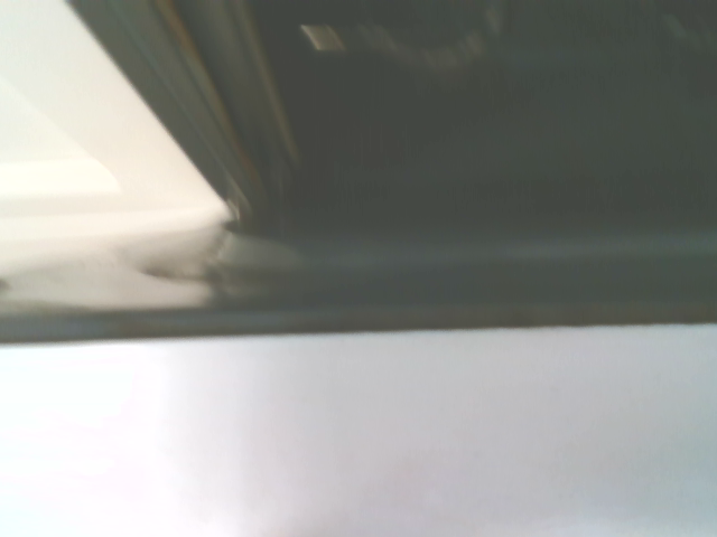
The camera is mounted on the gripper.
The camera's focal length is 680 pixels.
Straight-line distance, point (47, 350) to point (136, 505)? Report lengths in inches.
Answer:
About 8.2 in apart.
What is the distance between the camera and point (136, 505)? Report lengths in inches.
Answer:
Roughly 30.3 in.
Say the depth of point (47, 350). Report lengths in inches.
Answer:
31.7 in from the camera.
From this vantage point, how far off is point (133, 341)? Report lengths in inches.
Answer:
31.5 in.
What's the depth to point (53, 397)? Report lengths in inches.
Answer:
That's 31.3 in.
Estimate, in the real 3D scene, the distance from point (53, 397) to point (133, 341). Report lengths in inches.
Answer:
Somewhere around 4.4 in.
From the camera, how far is point (86, 339)? Report lengths in inches.
Answer:
It's 31.6 in away.
